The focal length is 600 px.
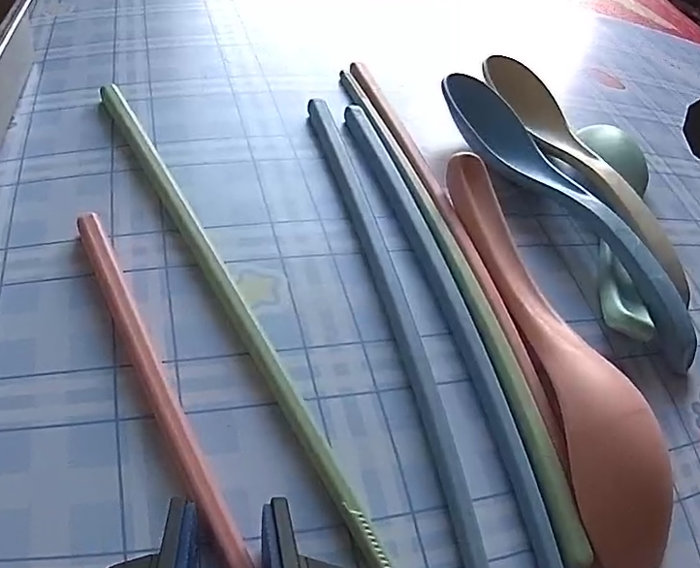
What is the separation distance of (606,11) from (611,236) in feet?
1.29

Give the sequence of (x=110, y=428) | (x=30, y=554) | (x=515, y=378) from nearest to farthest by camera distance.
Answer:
1. (x=30, y=554)
2. (x=110, y=428)
3. (x=515, y=378)

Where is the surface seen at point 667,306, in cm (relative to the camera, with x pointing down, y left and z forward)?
(0.4, -10.7, 18.0)

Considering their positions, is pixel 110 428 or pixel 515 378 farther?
pixel 515 378

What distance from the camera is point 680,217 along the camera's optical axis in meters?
0.25

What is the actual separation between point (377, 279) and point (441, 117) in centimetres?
11.2

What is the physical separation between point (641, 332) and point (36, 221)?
19.5 centimetres

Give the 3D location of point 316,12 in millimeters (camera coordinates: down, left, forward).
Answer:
(-158, 13, 323)

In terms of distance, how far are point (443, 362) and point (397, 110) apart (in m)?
0.13

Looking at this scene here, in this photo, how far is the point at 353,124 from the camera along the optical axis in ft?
0.77

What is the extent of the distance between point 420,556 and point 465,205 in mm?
117

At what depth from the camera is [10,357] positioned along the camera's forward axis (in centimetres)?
14.0

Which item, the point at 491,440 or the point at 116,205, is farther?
the point at 116,205

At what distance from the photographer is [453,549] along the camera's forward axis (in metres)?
0.13

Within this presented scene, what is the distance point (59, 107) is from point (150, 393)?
0.493ft

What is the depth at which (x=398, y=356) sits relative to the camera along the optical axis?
164 mm

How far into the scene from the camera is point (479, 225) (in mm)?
197

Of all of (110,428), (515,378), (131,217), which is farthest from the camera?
(131,217)

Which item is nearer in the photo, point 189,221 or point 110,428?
point 110,428

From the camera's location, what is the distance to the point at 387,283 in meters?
0.18

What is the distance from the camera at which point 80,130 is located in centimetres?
21.2

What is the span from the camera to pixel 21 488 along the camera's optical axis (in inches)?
4.59

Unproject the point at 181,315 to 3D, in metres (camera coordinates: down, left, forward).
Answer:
(0.008, 0.046, 0.160)
